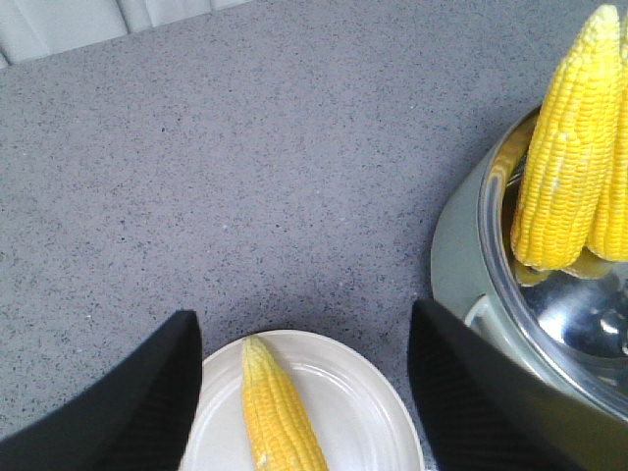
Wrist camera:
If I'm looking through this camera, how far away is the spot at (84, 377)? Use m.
0.393
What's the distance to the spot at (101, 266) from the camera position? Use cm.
42.9
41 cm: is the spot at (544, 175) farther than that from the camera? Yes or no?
no
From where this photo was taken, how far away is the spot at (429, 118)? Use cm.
49.3
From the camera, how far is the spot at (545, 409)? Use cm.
7.7
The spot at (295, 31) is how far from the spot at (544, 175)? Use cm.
32.5
